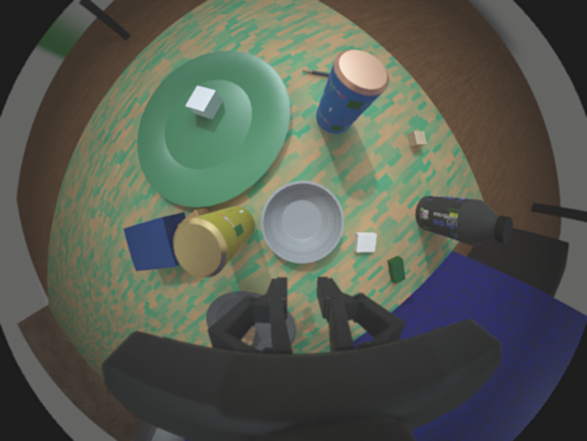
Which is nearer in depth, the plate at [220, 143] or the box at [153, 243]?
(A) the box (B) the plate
A
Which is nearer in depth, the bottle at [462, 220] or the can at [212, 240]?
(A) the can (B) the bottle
A
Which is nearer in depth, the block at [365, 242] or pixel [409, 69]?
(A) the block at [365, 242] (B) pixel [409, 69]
A
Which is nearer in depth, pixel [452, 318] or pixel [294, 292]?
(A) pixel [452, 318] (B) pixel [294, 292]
B
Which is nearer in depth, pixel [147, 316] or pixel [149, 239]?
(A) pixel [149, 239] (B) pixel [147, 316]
A
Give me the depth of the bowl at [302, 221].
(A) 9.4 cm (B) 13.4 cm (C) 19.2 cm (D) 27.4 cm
D
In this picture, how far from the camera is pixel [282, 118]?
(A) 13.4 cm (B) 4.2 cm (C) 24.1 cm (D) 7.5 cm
C
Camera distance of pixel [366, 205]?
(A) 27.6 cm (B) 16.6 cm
A
